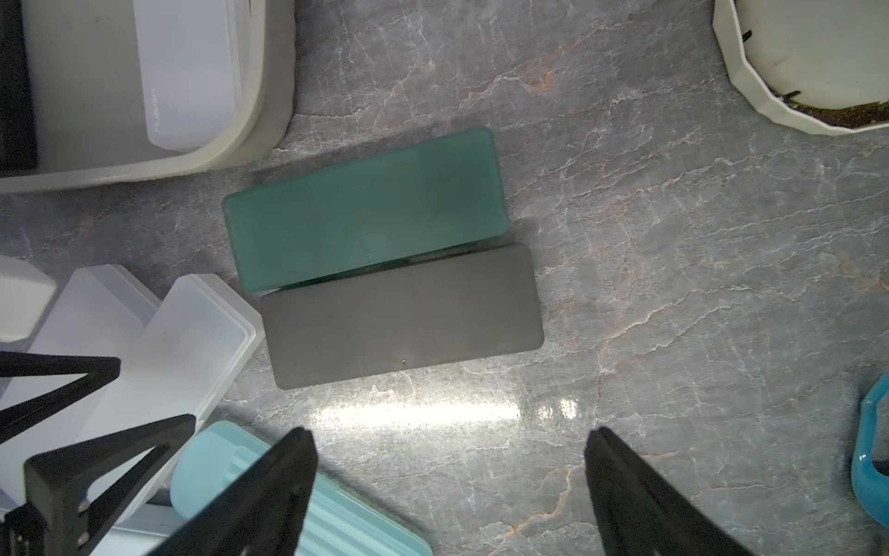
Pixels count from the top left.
The dark green case at <365, 211>: how do the jaws need to move on all three axes to get there? Give it in m. Round it.
0.05 m left, 0.03 m up and 0.14 m forward
Along the approach direction, how far must the gripper still advance to reach the dark grey case at <403, 317>? Give it in m. Round it.
0.11 m
The dark grey case at <403, 317>, relative to the gripper: left side or right side?
Left
